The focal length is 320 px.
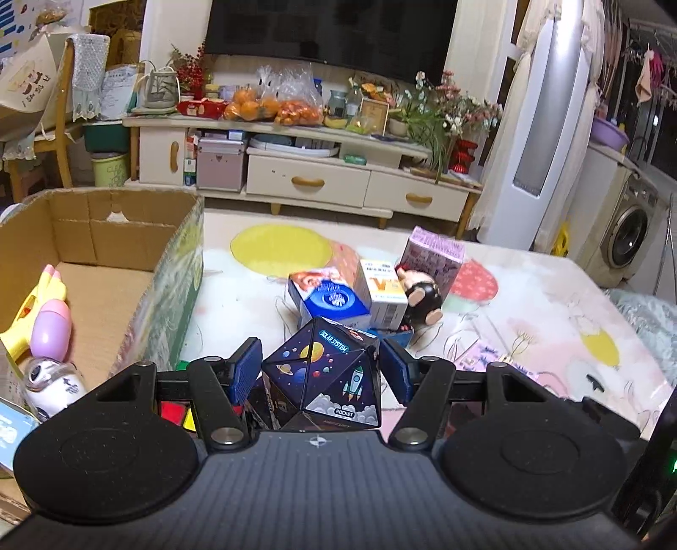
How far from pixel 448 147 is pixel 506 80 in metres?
0.57

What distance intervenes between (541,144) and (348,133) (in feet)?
3.56

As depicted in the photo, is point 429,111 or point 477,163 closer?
point 429,111

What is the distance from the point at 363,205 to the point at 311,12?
946 millimetres

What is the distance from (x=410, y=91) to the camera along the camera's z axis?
1.36 m

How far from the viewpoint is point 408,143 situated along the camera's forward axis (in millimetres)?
1300

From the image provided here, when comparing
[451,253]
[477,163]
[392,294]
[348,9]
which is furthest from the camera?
[477,163]

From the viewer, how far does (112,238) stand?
28.4 centimetres

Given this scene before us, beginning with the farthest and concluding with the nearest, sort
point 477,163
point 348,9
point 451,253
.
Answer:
1. point 477,163
2. point 348,9
3. point 451,253

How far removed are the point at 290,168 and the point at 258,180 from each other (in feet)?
0.47

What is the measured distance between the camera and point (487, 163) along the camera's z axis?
4.693 ft

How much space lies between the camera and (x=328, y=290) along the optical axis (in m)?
0.26

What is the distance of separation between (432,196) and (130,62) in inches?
64.49

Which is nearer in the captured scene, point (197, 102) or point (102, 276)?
point (102, 276)

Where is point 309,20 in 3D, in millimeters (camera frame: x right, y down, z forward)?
(-58, -1142, 1110)

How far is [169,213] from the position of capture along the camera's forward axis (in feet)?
0.91

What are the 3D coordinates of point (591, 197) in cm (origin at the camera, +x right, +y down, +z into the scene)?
(164.6, -47.0, 141.0)

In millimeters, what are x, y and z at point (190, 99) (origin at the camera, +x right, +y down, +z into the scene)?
(-576, -766, 1174)

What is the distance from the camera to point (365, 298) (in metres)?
0.26

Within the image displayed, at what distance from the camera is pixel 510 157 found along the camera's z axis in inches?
51.20

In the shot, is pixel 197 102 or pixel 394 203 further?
pixel 394 203

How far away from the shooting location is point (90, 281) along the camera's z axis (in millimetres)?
281

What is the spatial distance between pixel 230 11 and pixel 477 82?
126.5 centimetres
